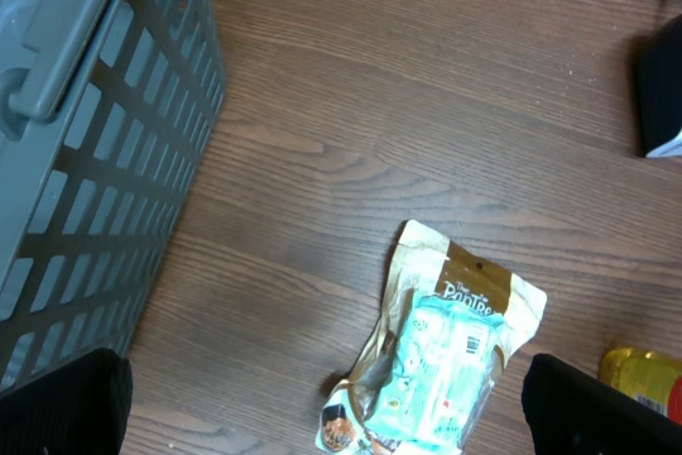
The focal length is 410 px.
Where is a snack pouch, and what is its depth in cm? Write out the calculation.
Position in the image: (462, 309)
Edges: (371, 336), (490, 390)
Size in the image = √((490 − 371)² + (390 − 336)²) = 131 px
Physical size ≈ 11.1 cm
Distance = focal length × physical size / size in the image = 410 × 11.1 / 131 = 34.7 cm
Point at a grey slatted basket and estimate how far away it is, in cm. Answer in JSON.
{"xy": [22, 285], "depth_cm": 16.9}
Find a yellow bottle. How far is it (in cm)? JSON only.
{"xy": [662, 381], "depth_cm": 33.9}
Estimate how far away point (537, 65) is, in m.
0.406
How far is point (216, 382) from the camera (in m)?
0.386
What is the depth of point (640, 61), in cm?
39.8
